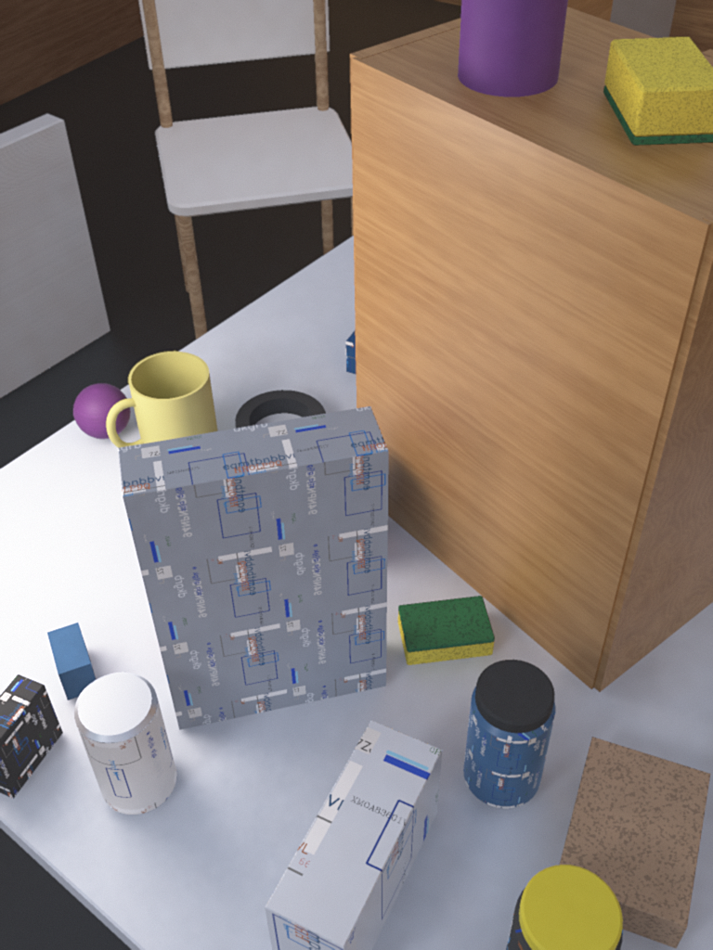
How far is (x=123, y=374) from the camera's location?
2461 millimetres

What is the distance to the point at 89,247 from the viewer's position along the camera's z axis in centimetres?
241.6

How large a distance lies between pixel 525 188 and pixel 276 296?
2.487 ft

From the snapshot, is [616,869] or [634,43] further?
[616,869]

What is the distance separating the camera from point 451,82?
77.9 centimetres

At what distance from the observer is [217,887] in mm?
821

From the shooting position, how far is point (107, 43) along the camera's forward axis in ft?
12.91

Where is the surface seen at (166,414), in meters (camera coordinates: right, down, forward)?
(-0.210, -0.067, 1.120)

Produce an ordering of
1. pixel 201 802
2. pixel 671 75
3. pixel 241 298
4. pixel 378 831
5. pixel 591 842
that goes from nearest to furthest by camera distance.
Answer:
pixel 671 75, pixel 378 831, pixel 591 842, pixel 201 802, pixel 241 298

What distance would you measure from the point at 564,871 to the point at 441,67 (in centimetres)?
61.5

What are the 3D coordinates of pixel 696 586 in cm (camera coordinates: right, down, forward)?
(32.6, 10.7, 96.7)

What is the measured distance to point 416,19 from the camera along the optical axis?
416.9cm

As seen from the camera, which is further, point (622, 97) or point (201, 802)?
point (201, 802)

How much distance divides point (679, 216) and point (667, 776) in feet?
1.53

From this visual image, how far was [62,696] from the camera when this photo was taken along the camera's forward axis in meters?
0.96

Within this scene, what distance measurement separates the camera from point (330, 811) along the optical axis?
2.488 ft

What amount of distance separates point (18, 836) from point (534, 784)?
43.9 cm
